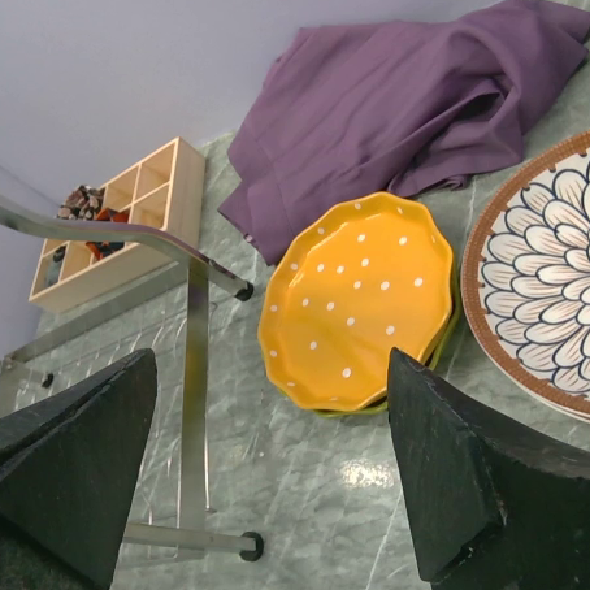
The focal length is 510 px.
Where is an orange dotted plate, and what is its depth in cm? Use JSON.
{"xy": [359, 289], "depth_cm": 44.6}
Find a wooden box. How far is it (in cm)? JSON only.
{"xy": [160, 189], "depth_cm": 67.5}
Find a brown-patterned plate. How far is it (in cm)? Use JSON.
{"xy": [578, 267], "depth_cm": 34.9}
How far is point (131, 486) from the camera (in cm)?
12.8
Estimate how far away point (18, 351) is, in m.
0.704
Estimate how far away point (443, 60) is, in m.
0.425
